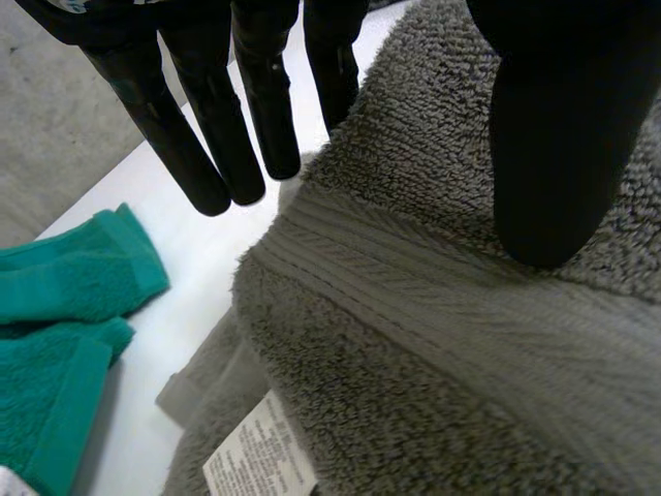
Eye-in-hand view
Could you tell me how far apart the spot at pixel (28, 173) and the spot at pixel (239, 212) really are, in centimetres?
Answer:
36.4 cm
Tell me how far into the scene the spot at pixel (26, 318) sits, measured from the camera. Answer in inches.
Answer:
10.6 in
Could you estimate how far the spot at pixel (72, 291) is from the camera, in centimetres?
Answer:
27.4 cm
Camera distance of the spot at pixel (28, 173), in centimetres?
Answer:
50.2 cm
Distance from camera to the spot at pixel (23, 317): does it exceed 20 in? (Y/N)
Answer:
N
